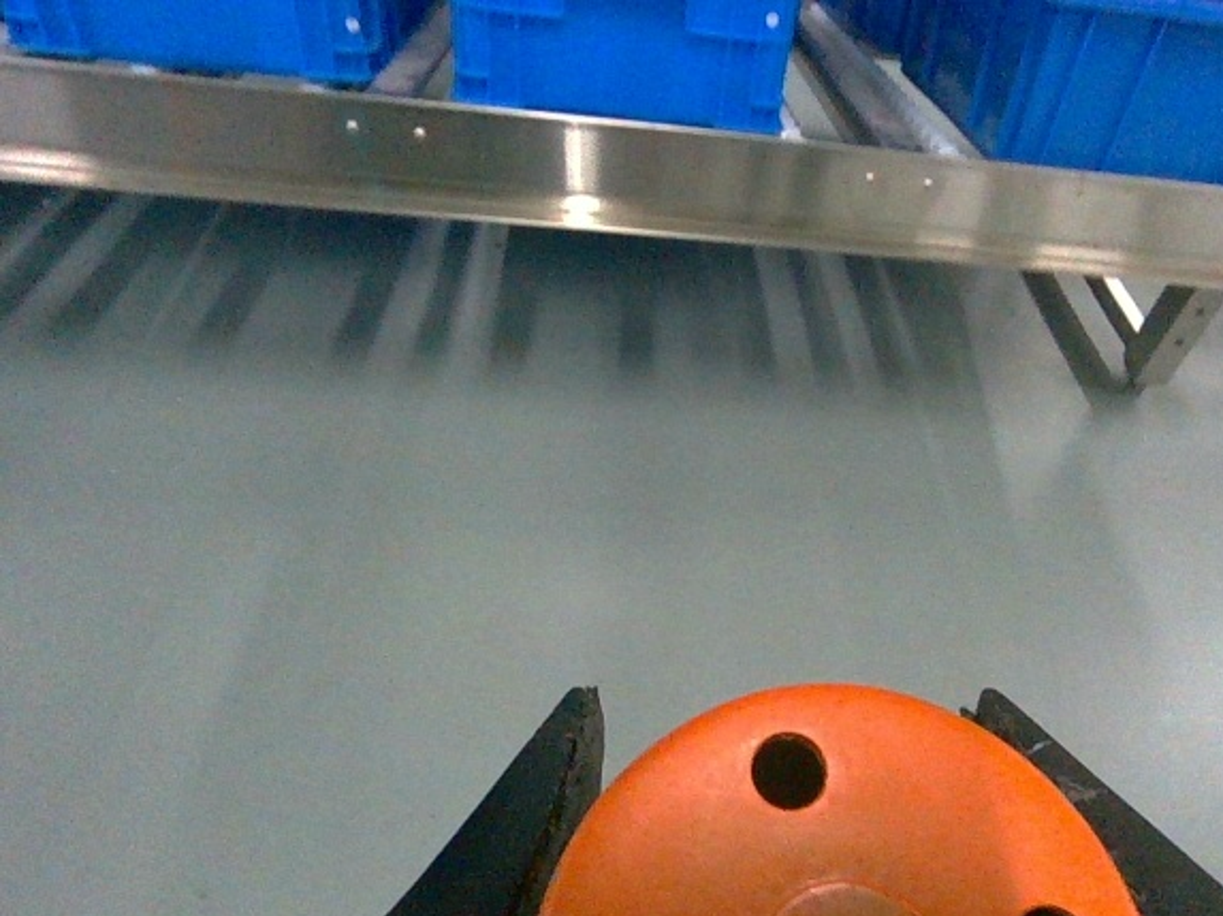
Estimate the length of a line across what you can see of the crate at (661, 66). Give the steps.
Physical size: about 30.0 cm
Opposite edges: (457, 66), (786, 66)
Size in pixels = 786 - 457 = 329 px
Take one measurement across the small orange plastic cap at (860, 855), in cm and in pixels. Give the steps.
Physical size: about 4.5 cm
Opposite edges: (564, 855), (1106, 855)
Size in pixels = 1106 - 564 = 542 px
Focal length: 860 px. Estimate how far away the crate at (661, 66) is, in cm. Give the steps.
Distance = focal length * physical size / size in pixels = 860 * 30.0 / 329 = 78.4 cm
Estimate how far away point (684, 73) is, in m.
0.794
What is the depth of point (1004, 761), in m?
0.072
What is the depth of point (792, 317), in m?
1.255
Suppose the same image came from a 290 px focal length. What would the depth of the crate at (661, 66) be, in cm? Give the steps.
Distance = focal length * physical size / size in pixels = 290 * 30.0 / 329 = 26.4 cm
